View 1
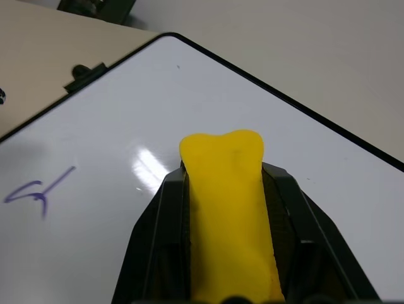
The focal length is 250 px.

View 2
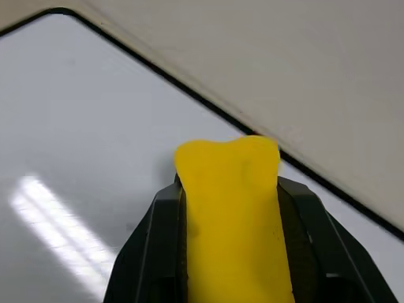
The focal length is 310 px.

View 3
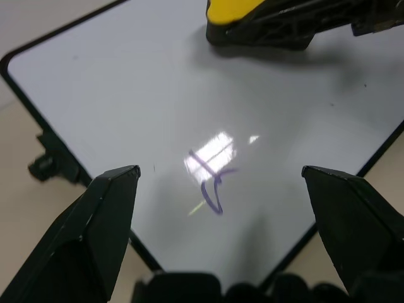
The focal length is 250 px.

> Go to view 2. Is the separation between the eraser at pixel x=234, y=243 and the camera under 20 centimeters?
Yes.
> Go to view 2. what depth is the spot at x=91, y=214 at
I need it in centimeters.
Approx. 10.7 centimeters.
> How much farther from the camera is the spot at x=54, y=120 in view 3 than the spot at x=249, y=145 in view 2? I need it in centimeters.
3.7 centimeters.
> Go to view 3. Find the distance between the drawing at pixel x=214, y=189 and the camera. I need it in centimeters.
Approx. 13.8 centimeters.
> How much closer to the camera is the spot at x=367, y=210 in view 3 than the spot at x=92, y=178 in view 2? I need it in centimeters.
4.6 centimeters.
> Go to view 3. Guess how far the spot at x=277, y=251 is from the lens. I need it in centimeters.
Approx. 13.0 centimeters.
